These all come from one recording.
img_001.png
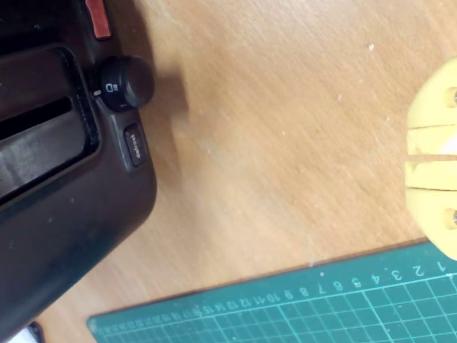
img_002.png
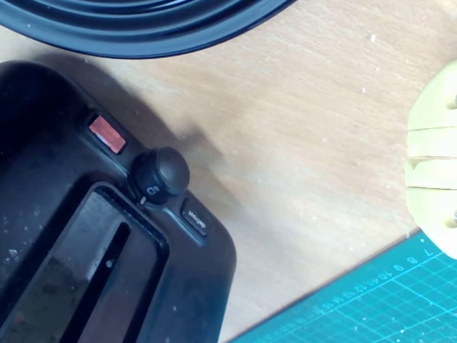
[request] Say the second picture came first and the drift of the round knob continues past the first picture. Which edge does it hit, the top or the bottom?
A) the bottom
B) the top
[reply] B
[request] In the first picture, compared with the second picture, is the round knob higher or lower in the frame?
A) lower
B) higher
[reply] B
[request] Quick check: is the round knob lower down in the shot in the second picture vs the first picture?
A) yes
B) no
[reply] A
